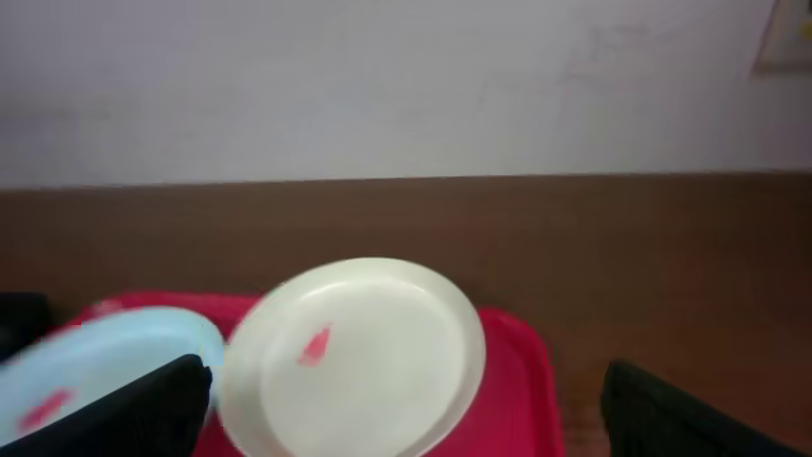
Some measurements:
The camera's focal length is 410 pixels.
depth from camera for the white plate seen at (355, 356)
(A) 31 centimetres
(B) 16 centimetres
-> A
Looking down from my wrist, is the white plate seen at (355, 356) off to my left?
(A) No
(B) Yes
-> B
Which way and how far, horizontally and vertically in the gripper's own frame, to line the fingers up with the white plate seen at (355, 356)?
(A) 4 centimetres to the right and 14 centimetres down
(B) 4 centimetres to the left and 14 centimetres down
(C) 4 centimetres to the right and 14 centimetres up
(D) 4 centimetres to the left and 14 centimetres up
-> B
